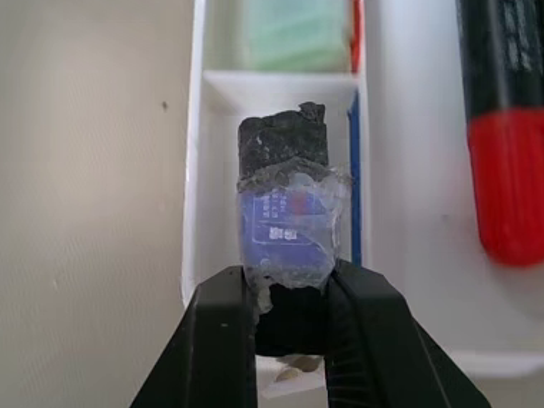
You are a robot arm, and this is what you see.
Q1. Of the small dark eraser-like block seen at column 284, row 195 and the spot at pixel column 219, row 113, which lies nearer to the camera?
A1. The small dark eraser-like block seen at column 284, row 195

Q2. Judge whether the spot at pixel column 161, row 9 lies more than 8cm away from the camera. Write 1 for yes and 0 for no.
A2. 1

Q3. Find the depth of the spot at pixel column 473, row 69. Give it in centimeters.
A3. Roughly 13.4cm

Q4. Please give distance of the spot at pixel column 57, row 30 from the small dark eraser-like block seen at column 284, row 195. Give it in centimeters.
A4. Roughly 10.6cm

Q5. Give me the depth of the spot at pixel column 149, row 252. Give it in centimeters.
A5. Roughly 14.1cm

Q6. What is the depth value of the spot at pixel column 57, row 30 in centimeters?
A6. Roughly 16.1cm

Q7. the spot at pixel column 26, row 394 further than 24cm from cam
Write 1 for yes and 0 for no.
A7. 0

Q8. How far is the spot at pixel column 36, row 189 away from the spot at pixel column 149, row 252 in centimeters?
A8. Roughly 3.6cm

